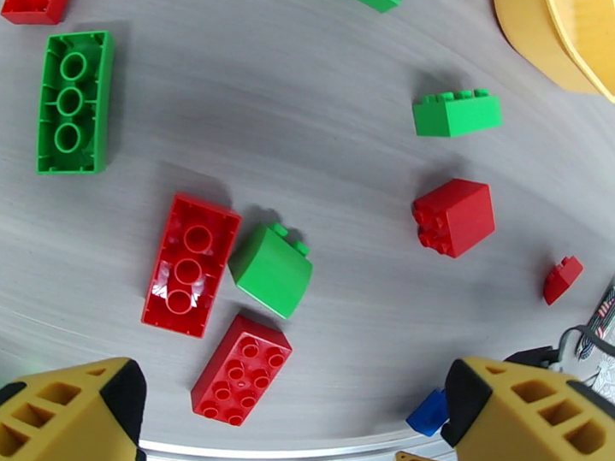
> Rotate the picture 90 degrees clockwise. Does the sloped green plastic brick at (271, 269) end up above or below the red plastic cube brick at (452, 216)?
Above
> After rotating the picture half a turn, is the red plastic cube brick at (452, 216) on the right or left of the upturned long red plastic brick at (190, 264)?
Left
